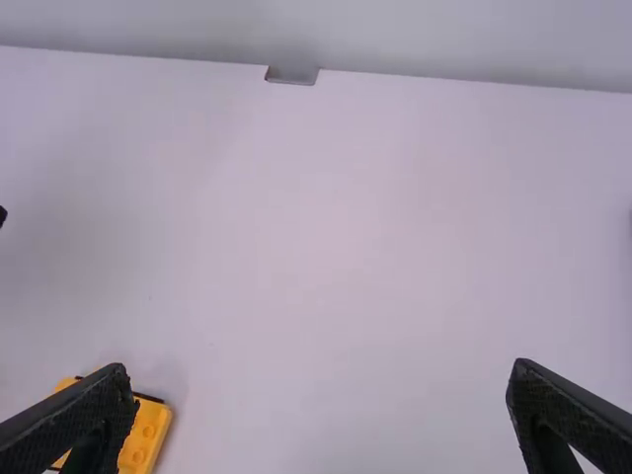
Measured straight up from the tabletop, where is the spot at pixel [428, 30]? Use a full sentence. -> Measured up from the tabletop, the spot at pixel [428, 30] is at 42 mm.
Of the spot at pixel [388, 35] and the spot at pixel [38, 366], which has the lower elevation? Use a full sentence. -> Of the spot at pixel [388, 35] and the spot at pixel [38, 366], the spot at pixel [38, 366] is lower.
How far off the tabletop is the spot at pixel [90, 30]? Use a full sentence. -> Relative to the tabletop, the height of the spot at pixel [90, 30] is 16 mm.
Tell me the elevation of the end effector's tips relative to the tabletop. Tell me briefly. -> The tool tip's height over the tabletop is 211 mm.
